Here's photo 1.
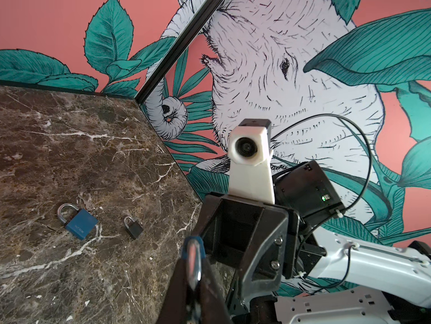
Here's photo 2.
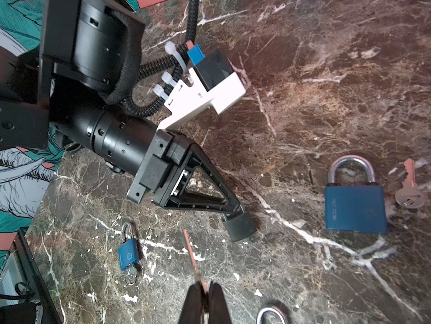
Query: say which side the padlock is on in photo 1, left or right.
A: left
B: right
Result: A: left
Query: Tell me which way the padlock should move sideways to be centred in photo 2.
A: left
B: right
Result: A: left
